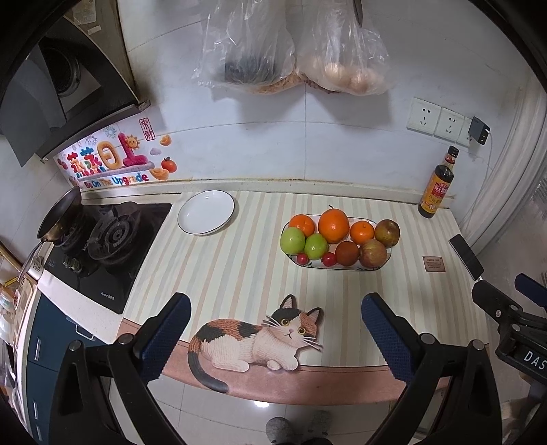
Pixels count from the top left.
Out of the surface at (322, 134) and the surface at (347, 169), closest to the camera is the surface at (322, 134).
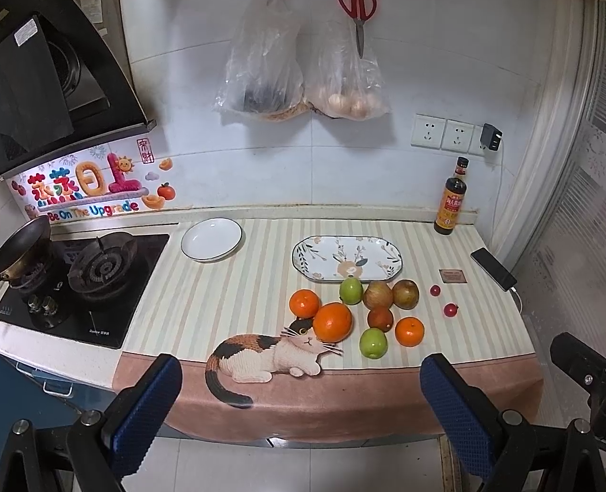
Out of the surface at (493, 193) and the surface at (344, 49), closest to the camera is the surface at (344, 49).
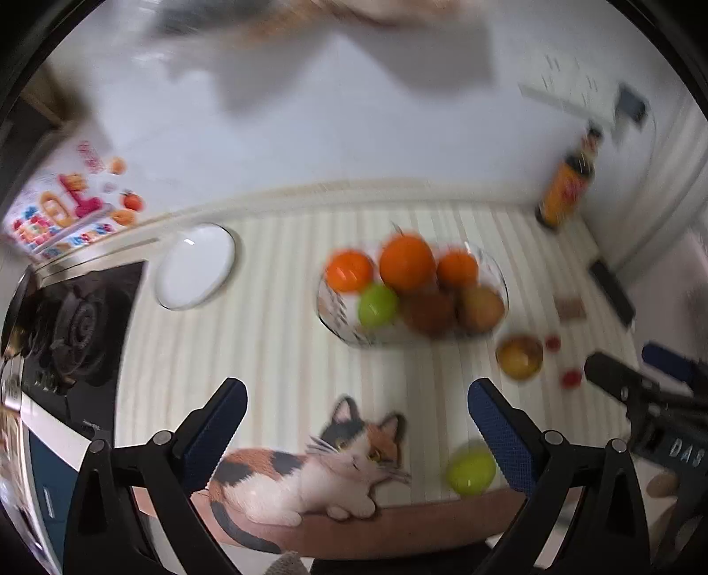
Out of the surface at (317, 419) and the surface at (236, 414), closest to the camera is the surface at (236, 414).
